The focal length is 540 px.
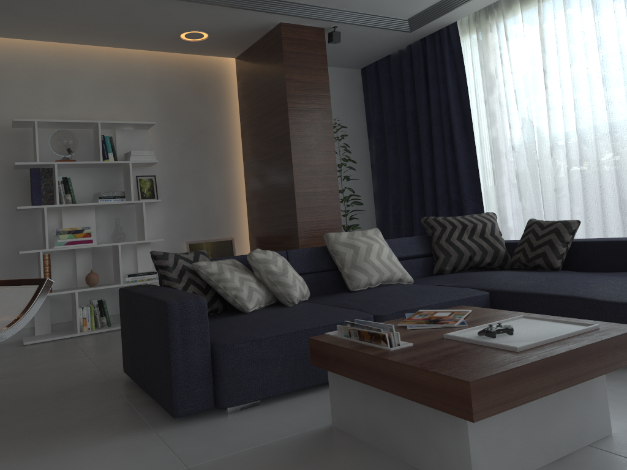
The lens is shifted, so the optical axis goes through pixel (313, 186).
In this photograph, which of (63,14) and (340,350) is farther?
(63,14)

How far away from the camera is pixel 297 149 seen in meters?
4.71

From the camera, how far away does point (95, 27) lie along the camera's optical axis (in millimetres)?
4516

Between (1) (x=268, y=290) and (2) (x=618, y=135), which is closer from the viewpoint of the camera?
(1) (x=268, y=290)

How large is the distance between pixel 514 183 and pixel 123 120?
143 inches

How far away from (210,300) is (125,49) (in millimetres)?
3219

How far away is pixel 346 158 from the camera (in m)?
6.23

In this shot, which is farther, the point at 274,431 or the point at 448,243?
the point at 448,243

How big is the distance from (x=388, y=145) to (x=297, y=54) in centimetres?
174

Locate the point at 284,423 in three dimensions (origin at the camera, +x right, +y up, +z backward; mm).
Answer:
(-113, -921, -2101)

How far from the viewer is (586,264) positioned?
3501 mm

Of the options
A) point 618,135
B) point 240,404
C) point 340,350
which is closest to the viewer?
point 340,350

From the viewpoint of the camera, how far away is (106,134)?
5.03m

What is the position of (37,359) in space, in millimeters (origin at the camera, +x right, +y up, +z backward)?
(-1891, -1185, -3708)

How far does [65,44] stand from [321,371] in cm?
399

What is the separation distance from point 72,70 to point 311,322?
12.0 ft

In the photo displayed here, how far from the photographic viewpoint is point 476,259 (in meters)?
3.90

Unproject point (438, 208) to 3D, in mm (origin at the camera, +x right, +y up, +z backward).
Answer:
(1247, -215, -5388)

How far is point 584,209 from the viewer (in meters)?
4.16

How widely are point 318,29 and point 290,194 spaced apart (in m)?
1.55

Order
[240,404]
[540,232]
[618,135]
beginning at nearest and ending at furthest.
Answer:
[240,404], [540,232], [618,135]

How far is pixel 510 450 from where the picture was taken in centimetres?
152

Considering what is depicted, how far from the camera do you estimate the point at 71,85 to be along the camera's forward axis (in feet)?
16.1
